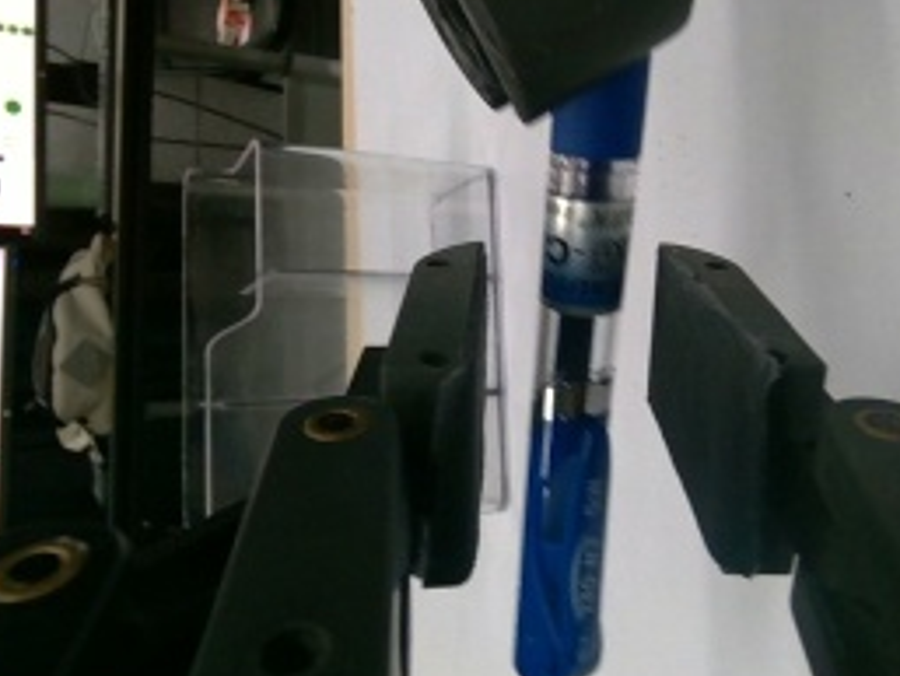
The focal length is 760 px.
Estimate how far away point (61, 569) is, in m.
0.061
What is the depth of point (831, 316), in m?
0.157
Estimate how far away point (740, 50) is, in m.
0.180
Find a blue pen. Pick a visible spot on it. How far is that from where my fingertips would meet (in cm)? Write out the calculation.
Where the fingertips would meet: pixel (590, 315), depth ≈ 11.2 cm
Blue pen: pixel (600, 117), depth ≈ 9.2 cm
Forward = object depth − fingertip depth = 9.2 − 11.2 = -2.0 cm
Right of the fingertips ≈ 0.0 cm
Down from the fingertips ≈ -2.4 cm
Straight-line distance = √(forward² + right² + down²) = √((-2.0)² + 0.0² + (-2.4)²) = 3.1 cm
